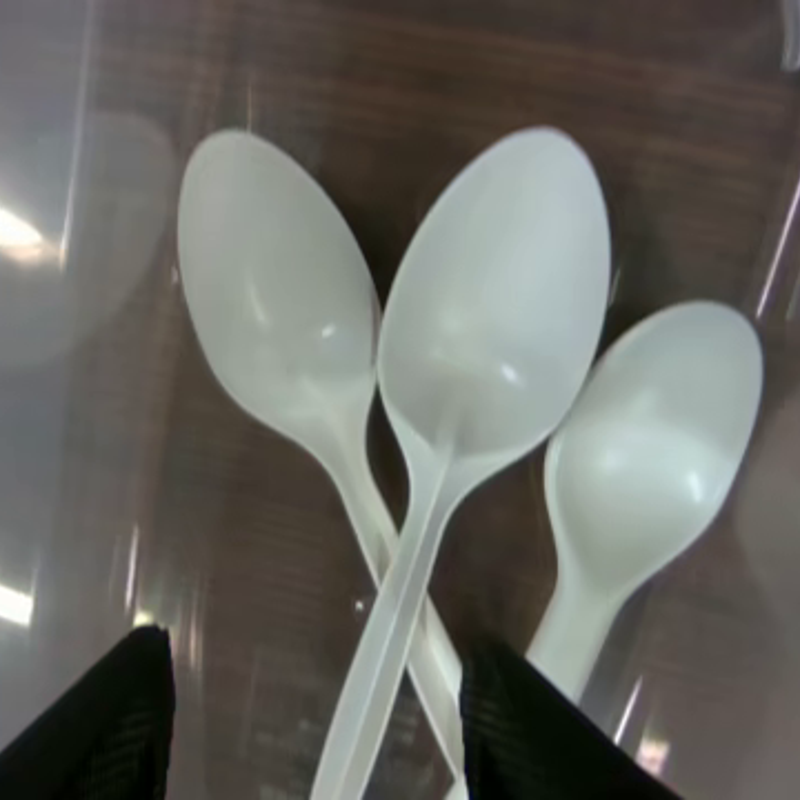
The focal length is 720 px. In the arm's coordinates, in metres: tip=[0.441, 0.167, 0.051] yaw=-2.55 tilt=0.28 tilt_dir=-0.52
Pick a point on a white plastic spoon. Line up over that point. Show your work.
White plastic spoon: at (650, 441)
Spot straight below the gripper: (351, 515)
Error right in the picture: about 0.057 m
Error up in the picture: about 0.020 m
Picture right, in the arm's axes = (cos(yaw), sin(yaw)) = (cos(-2.55), sin(-2.55)) = (-0.830, -0.558)
Picture up, in the arm's axes = (-sin(yaw), cos(yaw)) = (0.558, -0.830)
Move = error right * picture right + error up * picture up = 0.057 * (-0.830, -0.558) + 0.020 * (0.558, -0.830) = (-0.036, -0.048) m
New position = tip + move = (0.441, 0.167) + (-0.036, -0.048) = (0.405, 0.119) m
Length of the move = sqrt((-0.036)^2 + (-0.048)^2) = 0.060 m
Already lined up (within 0.02 m)? 0.060 >= 0.02, so no
